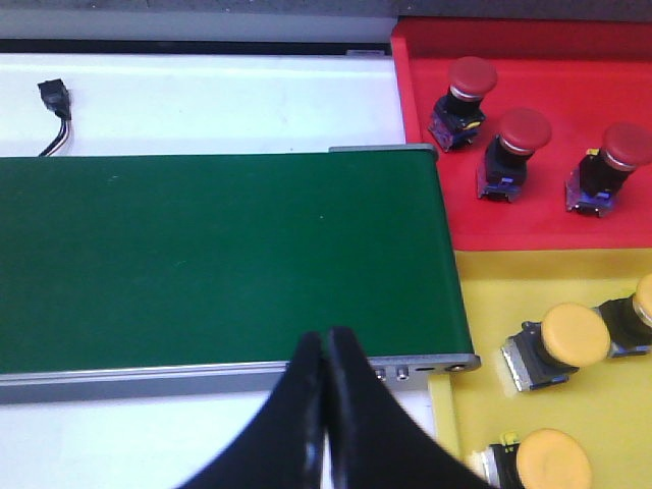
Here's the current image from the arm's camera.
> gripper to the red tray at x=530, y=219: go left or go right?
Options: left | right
right
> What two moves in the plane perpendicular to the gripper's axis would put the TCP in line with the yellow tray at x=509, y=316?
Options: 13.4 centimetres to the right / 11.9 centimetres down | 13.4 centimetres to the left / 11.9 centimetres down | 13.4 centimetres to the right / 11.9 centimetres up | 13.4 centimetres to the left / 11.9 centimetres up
13.4 centimetres to the right / 11.9 centimetres down
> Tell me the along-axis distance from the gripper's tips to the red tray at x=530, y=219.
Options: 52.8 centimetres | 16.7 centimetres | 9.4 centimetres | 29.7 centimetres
29.7 centimetres
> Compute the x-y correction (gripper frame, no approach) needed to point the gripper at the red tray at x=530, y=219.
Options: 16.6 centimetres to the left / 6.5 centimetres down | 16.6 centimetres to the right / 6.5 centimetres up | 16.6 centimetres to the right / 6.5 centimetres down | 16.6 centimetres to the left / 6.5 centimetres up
16.6 centimetres to the right / 6.5 centimetres down
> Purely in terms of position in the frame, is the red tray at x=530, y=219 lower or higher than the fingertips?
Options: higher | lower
higher
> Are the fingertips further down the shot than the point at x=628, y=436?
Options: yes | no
no
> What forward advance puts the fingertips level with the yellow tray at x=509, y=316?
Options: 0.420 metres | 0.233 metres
0.233 metres
